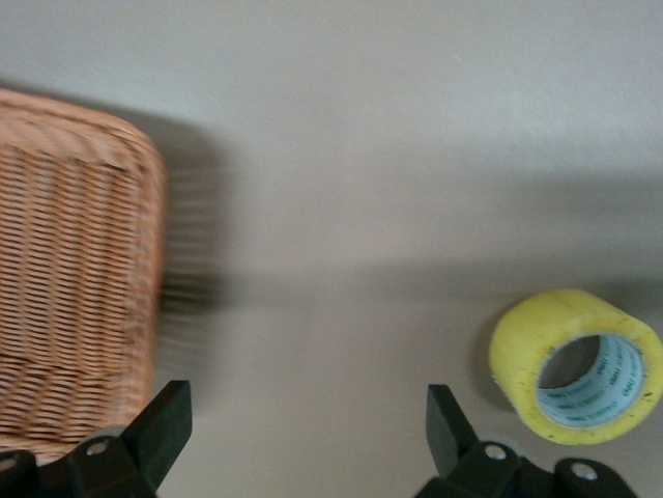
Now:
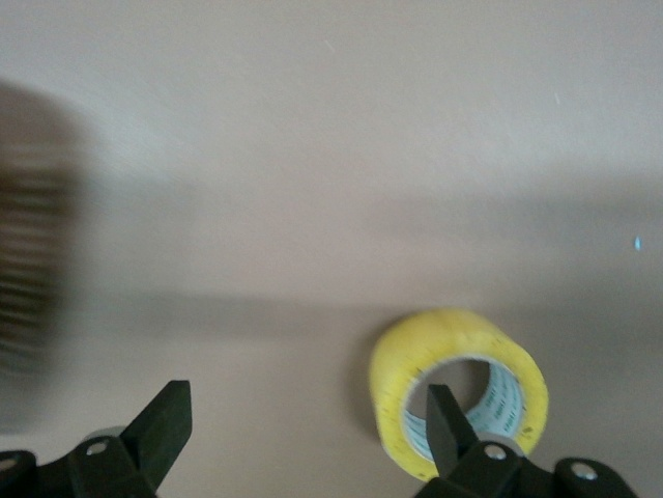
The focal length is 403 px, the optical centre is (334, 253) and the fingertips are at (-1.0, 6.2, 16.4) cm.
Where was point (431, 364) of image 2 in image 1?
[562, 342]
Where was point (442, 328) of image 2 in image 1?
[568, 309]
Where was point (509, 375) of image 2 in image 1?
[631, 347]
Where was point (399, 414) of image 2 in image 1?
[532, 385]
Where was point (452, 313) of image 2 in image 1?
[570, 295]
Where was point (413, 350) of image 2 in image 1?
[545, 330]
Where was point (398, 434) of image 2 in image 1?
[531, 402]
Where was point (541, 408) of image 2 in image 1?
[660, 374]
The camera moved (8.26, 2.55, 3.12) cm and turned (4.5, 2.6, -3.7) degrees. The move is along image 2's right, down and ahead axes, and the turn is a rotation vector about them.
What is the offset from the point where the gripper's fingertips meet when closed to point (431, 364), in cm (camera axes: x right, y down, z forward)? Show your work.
Same point in image 1: (562, 342)
Lens distortion: small
Corrected for the turn = (562, 342) rotated by (-4.5, -2.6, 3.7) degrees = (536, 387)
Shift in x = 536 - 431 = 105 px
Pixels from centre = 536 - 334 = 202 px
Depth = (focal length · move right - pixels from centre · move ahead) / shift = (403 · 8.26 - 202 · 3.12) / 105 = (3328.78 - 630.24) / 105 = 2698.54 / 105 = 25.7 cm
Right of the camera = (x - centre x) · depth / focal length = (431 - 334) · 25.7 / 403 = 6.2 cm
Down from the camera = (y - centre y) · depth / focal length = (364 - 253) · 25.7 / 403 = 7.1 cm
Offset = (right, down, depth) - fingertips = (6.2, 7.1, 25.7) - (-1.0, 6.2, 16.4) = (7.2, 0.9, 9.3) cm
Between the fingers? no
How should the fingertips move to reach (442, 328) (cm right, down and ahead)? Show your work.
Same point in image 1: (568, 309)
Lens distortion: small
Corrected for the turn = (568, 309) rotated by (-4.5, -2.6, 3.7) degrees = (542, 354)
Shift in x = 542 - 442 = 100 px
Pixels from centre = 542 - 334 = 208 px
Depth = (focal length · move right - pixels from centre · move ahead) / shift = (403 · 8.26 - 208 · 3.12) / 100 = (3328.78 - 648.96) / 100 = 2679.82 / 100 = 26.8 cm
Right of the camera = (x - centre x) · depth / focal length = (442 - 334) · 26.8 / 403 = 7.2 cm
Down from the camera = (y - centre y) · depth / focal length = (328 - 253) · 26.8 / 403 = 5.0 cm
Offset = (right, down, depth) - fingertips = (7.2, 5.0, 26.8) - (-1.0, 6.2, 16.4) = (8.2, -1.2, 10.4) cm
Between the fingers? no
